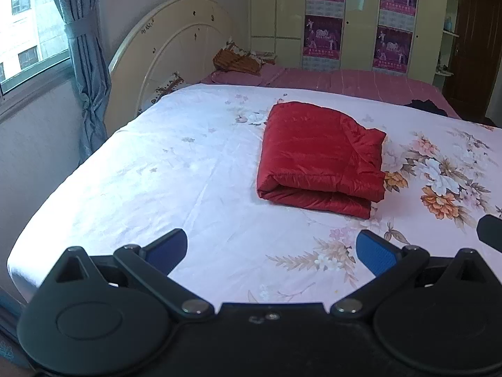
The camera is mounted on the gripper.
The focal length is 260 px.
Operator: What's the z-distance of the red quilted garment near [320, 160] from the camera?
a. 77.3 centimetres
b. 43.4 centimetres
Robot: b.
Operator: The pink cover near [379, 86] — depth?
a. 176.2 centimetres
b. 42.9 centimetres
c. 21.1 centimetres
d. 86.9 centimetres
Robot: a.
Operator: how wide the red quilted garment near [320, 160] is?
a. 22.8 centimetres
b. 12.1 centimetres
Robot: a.
Operator: Find the distance between the white floral bedsheet near [183, 165] and the camera.
a. 52.6 centimetres
b. 89.7 centimetres
Robot: a.
